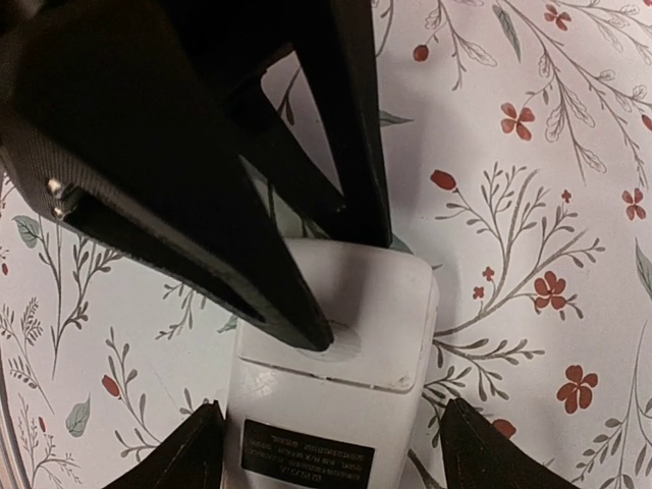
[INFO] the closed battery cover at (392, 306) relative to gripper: 1.5 cm right, 3.7 cm up, 0.8 cm forward
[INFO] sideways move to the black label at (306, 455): 0.7 cm left
